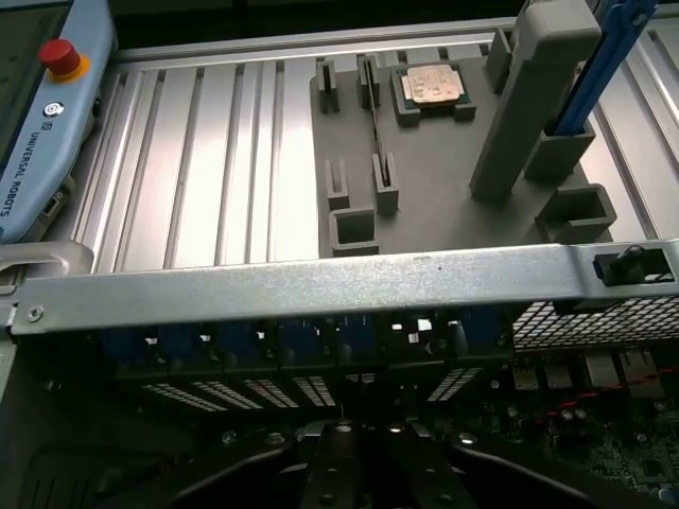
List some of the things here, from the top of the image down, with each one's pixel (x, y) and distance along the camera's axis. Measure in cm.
- blue plastic tool: [623, 22]; 22.6 cm
- gray plastic post: [554, 36]; 20.3 cm
- gray plastic holder: [499, 58]; 35.7 cm
- gray plastic holder: [365, 63]; 36.1 cm
- CPU processor chip: [433, 84]; 36.1 cm
- gray plastic holder: [327, 89]; 37.7 cm
- gray plastic holder: [405, 117]; 35.4 cm
- gray plastic holder: [552, 158]; 30.9 cm
- gray plastic holder: [336, 180]; 33.3 cm
- gray plastic holder: [386, 196]; 30.9 cm
- gray plastic holder: [580, 214]; 29.1 cm
- gray plastic holder: [352, 231]; 28.8 cm

